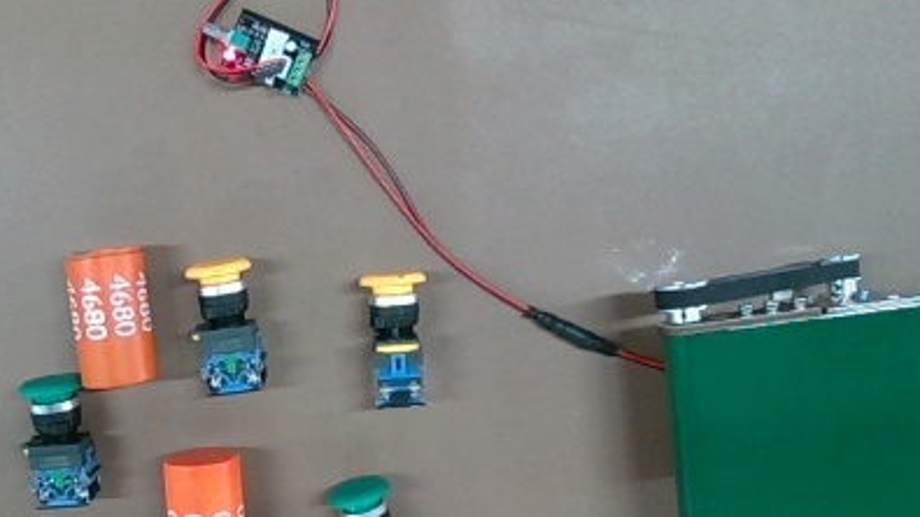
[INFO] the orange cylinder located at x=108, y=278_width: 4.5 centimeters
[INFO] the orange cylinder located at x=108, y=278 tip-to-tip length: 7.9 centimeters
